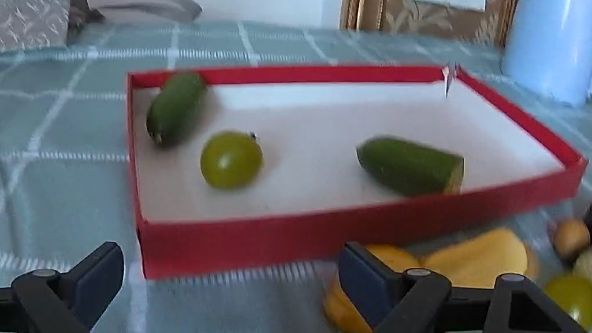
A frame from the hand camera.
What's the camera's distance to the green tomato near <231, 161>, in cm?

From where the picture was taken, the green tomato near <231, 161> is about 23.6 cm away.

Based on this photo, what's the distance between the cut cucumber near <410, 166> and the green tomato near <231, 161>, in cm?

From the cut cucumber near <410, 166> to the green tomato near <231, 161> it is 10.7 cm.

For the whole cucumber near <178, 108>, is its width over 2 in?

no

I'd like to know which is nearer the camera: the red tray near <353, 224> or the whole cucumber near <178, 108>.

In the comparison between the red tray near <353, 224> and the whole cucumber near <178, 108>, the closer to the camera is the red tray.

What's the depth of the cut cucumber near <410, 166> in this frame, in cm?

The z-distance from the camera to the cut cucumber near <410, 166> is 24.1 cm.

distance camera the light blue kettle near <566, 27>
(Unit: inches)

The estimated depth of the light blue kettle near <566, 27> from the camera is 17.3 in.

